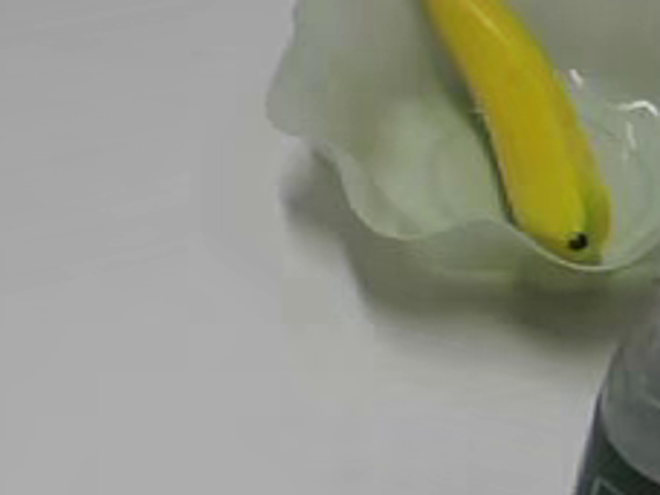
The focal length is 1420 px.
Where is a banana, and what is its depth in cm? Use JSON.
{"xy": [542, 157], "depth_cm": 50.4}
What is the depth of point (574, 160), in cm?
49.9
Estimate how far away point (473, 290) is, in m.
0.521
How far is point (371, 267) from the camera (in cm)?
52.8
